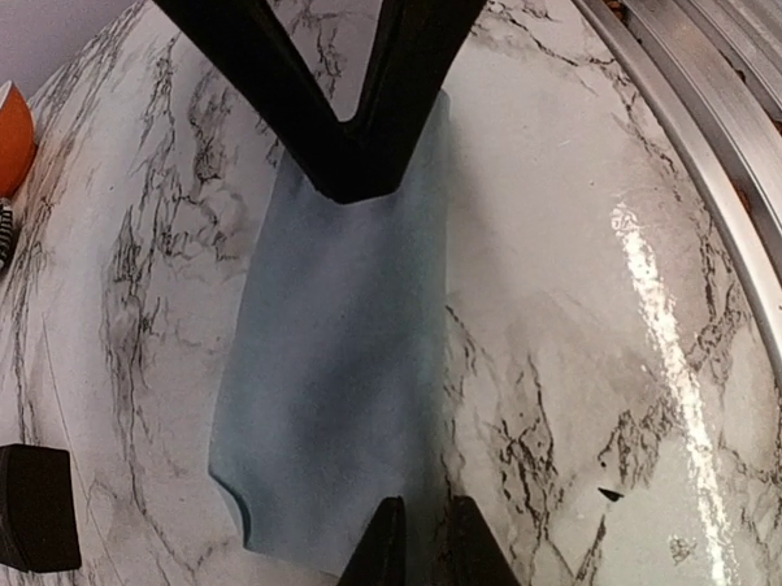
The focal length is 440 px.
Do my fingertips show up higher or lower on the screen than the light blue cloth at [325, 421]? Lower
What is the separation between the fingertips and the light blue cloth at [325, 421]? Approximately 1.5 inches
